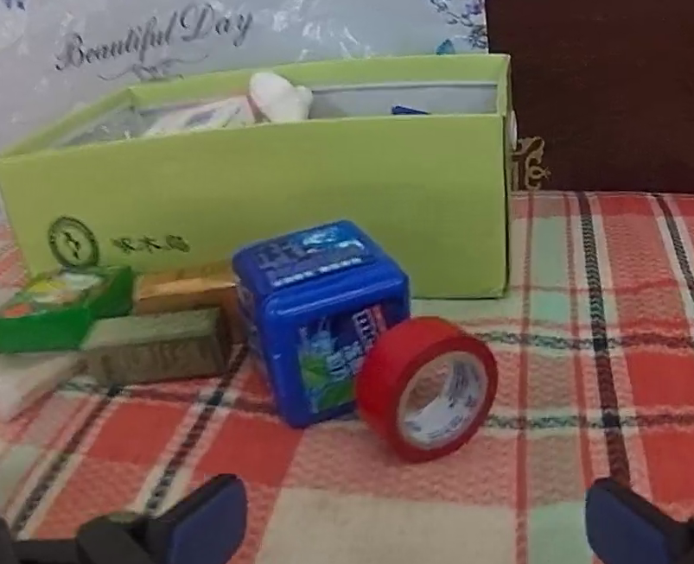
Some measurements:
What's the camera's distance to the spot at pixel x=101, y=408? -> approx. 25.2 cm
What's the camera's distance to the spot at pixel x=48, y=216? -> approx. 32.4 cm
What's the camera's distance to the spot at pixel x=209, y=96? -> approx. 43.5 cm
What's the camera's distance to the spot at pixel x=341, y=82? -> approx. 40.7 cm
